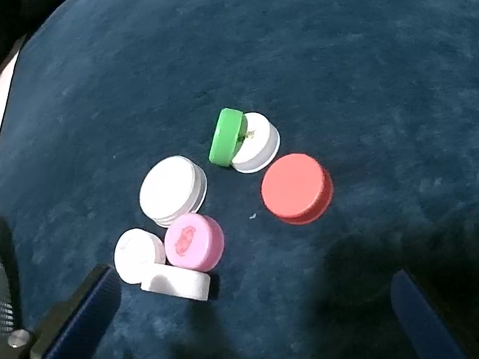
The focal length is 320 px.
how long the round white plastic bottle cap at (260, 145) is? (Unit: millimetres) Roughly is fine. roughly 28 mm
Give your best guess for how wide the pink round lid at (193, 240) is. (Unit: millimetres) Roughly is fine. roughly 30 mm
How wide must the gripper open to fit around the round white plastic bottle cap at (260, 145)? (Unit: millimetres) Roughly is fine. roughly 18 mm
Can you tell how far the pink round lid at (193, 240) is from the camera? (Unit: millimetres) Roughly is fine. roughly 153 mm
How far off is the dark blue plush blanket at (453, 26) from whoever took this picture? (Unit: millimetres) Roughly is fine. roughly 145 mm
